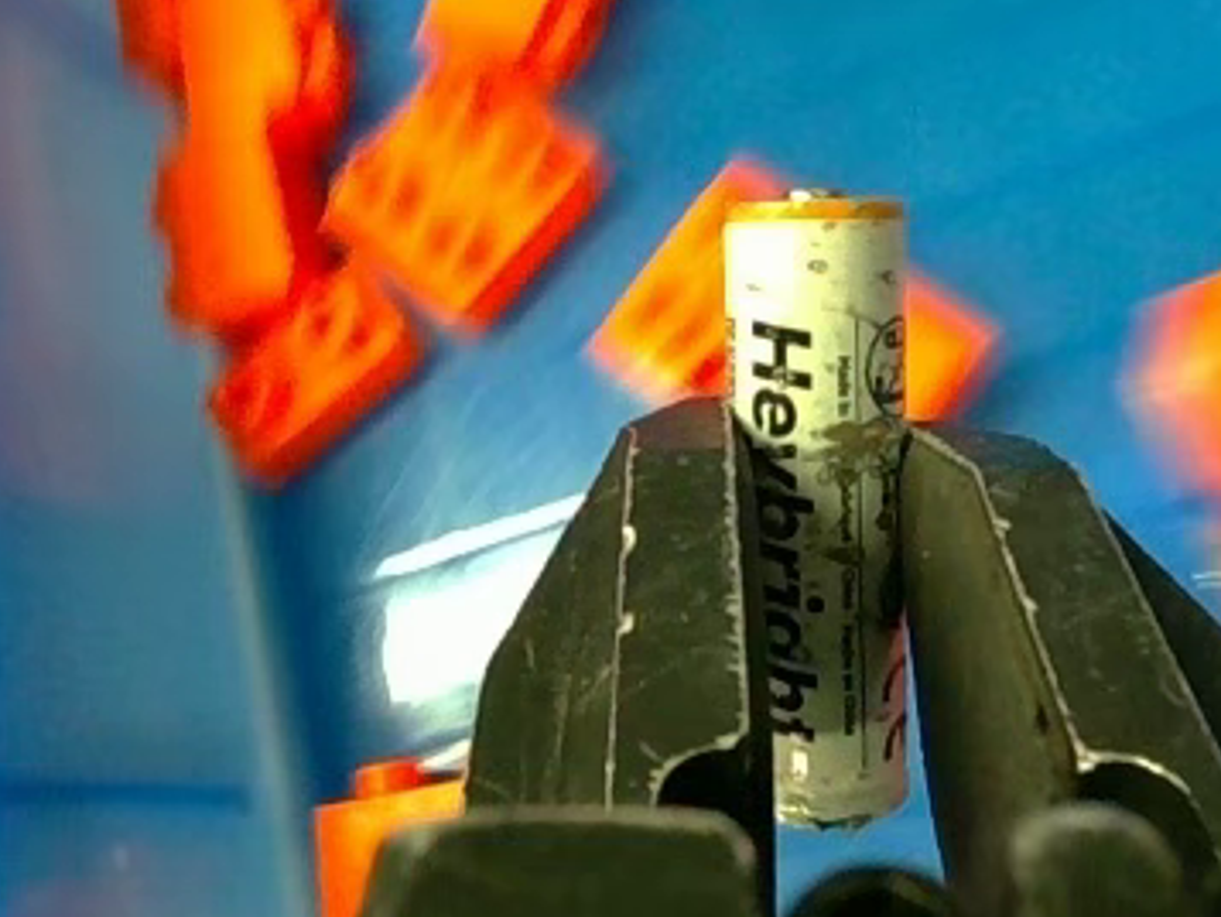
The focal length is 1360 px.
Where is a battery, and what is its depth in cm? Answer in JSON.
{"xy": [812, 261], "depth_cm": 9.5}
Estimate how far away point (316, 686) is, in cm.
19.6
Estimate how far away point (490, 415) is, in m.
0.205
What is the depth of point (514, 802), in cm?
6.1
